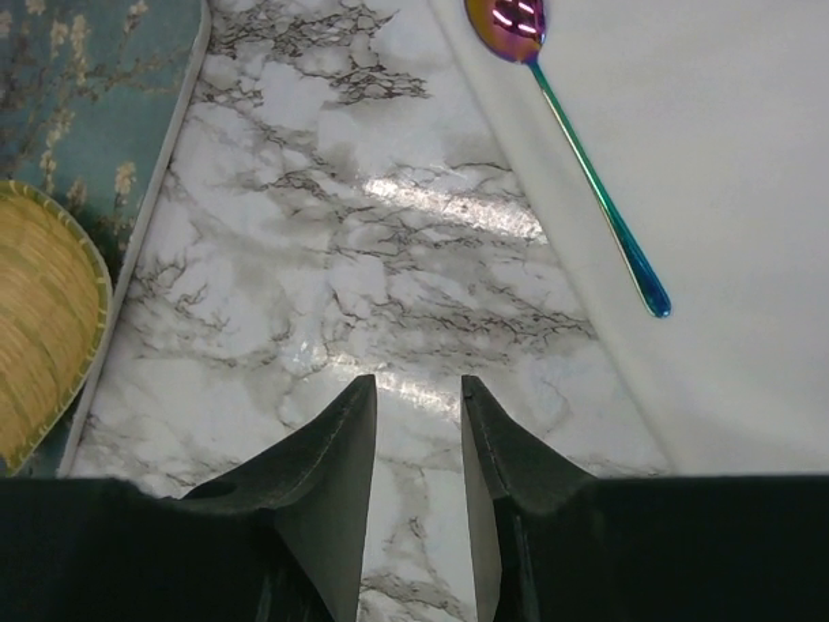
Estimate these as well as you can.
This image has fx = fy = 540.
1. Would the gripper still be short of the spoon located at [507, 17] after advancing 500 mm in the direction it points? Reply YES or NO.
NO
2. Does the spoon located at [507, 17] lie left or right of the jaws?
right
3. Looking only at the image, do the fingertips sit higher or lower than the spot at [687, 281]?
lower
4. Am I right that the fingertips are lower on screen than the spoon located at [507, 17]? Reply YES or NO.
YES
